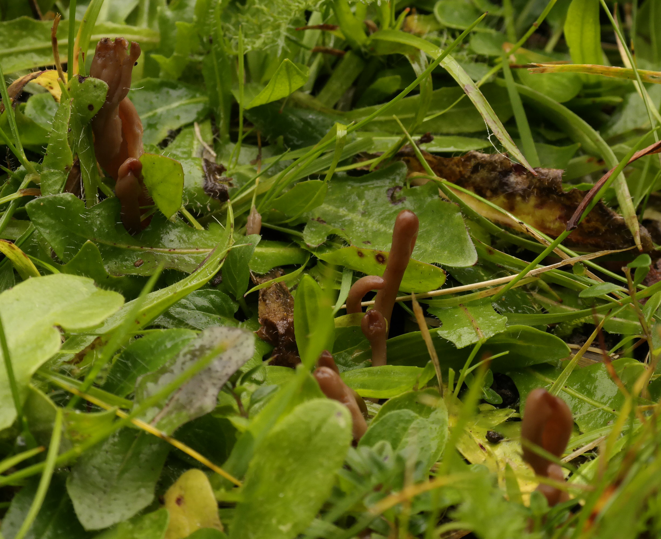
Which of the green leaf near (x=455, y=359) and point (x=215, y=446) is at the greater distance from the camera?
the green leaf near (x=455, y=359)
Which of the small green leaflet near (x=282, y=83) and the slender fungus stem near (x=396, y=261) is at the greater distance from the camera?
the small green leaflet
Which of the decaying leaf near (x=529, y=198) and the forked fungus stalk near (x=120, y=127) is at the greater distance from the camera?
the decaying leaf
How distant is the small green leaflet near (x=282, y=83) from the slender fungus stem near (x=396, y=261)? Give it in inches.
2.6 in
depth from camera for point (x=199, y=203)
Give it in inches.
7.2 in
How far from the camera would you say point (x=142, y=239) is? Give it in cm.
17.2 cm
